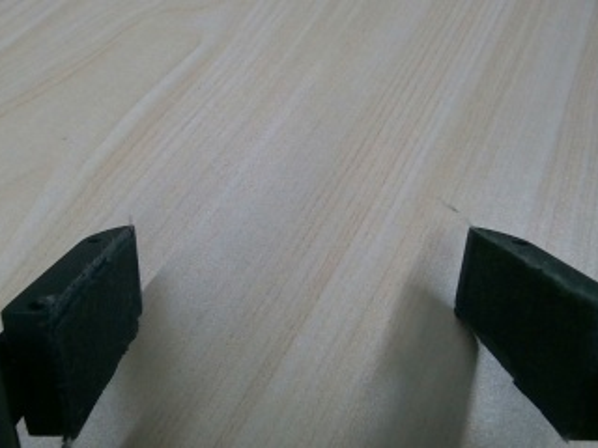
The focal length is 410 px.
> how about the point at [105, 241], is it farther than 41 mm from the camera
yes
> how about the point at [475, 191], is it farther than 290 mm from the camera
no
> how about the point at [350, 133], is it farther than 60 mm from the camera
yes
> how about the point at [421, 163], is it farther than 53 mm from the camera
yes
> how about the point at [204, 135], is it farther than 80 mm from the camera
yes
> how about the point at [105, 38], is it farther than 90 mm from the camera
yes
